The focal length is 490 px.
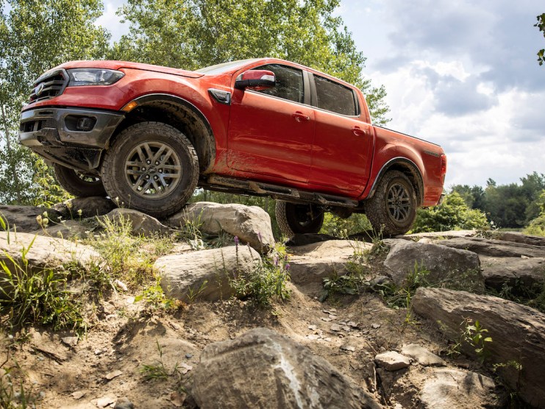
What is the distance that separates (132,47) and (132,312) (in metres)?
24.3

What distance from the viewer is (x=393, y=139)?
725 centimetres

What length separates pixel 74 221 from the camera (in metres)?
5.14

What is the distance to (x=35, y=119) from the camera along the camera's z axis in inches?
188

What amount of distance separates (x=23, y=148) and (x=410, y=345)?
23.0m

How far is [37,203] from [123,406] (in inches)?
188

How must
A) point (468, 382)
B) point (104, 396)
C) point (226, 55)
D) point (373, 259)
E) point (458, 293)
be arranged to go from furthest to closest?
point (226, 55)
point (373, 259)
point (458, 293)
point (468, 382)
point (104, 396)

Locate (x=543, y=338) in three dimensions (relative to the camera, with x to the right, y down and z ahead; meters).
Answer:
(2.09, 1.03, 3.89)

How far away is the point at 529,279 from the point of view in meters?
5.33

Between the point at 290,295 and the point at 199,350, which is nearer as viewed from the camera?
the point at 199,350

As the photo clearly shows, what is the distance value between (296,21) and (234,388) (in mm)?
22256

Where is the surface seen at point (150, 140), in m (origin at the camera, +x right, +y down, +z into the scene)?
(-1.23, -0.64, 4.87)

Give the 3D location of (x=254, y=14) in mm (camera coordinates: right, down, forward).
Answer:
(-810, -8607, 22083)

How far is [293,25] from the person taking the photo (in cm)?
2262

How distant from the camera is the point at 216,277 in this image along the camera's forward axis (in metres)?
3.92

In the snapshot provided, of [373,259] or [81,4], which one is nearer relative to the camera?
[373,259]

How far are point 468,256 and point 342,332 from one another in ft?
5.98

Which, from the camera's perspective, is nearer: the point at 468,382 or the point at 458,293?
the point at 468,382

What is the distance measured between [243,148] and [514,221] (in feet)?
278

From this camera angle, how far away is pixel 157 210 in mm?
5039

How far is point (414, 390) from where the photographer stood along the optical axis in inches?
138

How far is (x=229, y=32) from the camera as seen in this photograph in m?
21.4

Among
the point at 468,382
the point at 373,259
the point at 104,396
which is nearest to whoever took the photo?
the point at 104,396
